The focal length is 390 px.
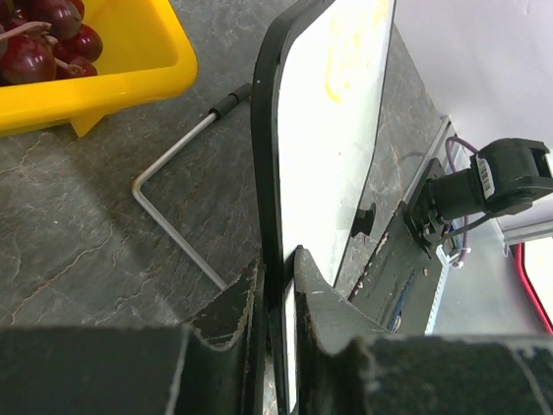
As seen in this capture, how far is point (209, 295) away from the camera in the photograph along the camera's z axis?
0.238 metres

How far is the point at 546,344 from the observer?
33mm

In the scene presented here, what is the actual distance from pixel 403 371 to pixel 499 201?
1.660ft

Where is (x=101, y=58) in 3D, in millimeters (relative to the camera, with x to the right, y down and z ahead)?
(-98, -84, 218)

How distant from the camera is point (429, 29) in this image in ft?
2.288

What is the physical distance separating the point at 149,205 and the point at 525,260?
0.850m

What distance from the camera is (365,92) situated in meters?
0.238

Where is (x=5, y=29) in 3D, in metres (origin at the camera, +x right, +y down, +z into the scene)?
(-0.104, -0.068, 0.149)

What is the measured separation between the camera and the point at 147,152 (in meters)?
0.237

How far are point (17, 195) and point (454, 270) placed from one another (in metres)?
0.538

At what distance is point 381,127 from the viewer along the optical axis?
0.512 m

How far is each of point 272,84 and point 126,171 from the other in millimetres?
155

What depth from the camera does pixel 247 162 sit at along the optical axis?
299mm

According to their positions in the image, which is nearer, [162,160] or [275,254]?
[275,254]

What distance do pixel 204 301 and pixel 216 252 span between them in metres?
0.034

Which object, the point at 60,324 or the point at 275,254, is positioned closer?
the point at 275,254

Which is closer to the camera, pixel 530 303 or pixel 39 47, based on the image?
pixel 39 47

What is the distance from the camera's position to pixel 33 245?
0.178m

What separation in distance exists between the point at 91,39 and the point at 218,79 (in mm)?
111

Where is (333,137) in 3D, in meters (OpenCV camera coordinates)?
(0.026, -0.032, 0.177)

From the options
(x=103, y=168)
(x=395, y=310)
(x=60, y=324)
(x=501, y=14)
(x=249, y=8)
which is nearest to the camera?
(x=60, y=324)

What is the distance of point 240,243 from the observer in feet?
0.887

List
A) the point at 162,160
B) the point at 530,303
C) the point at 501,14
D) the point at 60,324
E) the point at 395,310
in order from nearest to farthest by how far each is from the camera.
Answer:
1. the point at 60,324
2. the point at 162,160
3. the point at 395,310
4. the point at 501,14
5. the point at 530,303
